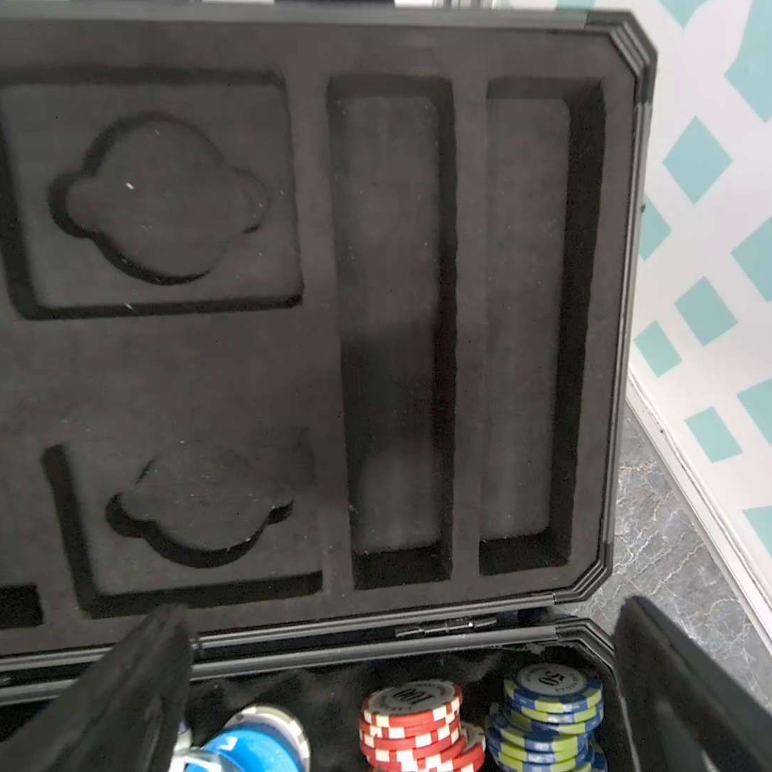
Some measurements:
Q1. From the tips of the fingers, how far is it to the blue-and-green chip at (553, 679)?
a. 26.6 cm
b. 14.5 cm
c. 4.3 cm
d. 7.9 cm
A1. b

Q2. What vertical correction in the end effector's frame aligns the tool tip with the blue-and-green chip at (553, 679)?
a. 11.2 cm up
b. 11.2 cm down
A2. b

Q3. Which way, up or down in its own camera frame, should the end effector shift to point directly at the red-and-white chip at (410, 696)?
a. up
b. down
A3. b

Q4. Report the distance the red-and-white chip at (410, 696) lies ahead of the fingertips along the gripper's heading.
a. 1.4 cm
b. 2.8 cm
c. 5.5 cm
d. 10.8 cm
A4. c

